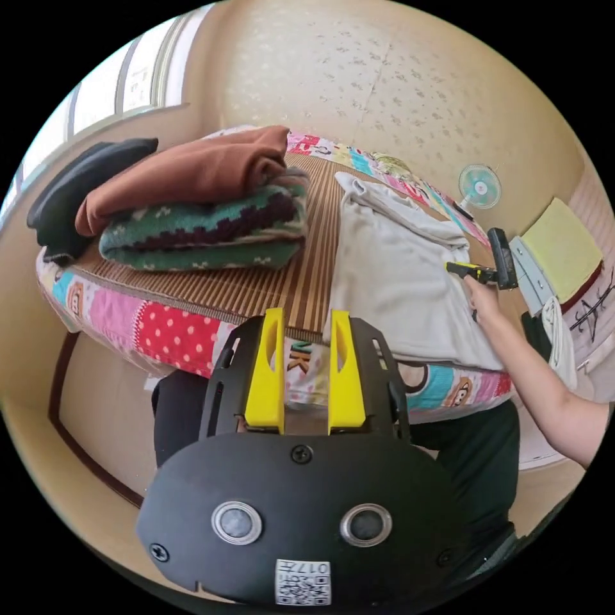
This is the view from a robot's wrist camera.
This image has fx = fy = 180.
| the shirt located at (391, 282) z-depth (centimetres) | 30 |
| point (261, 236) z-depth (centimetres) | 17 |
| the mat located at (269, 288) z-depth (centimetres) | 24 |
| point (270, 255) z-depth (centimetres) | 22 |
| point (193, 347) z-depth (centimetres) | 18 |
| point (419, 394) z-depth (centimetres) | 23 |
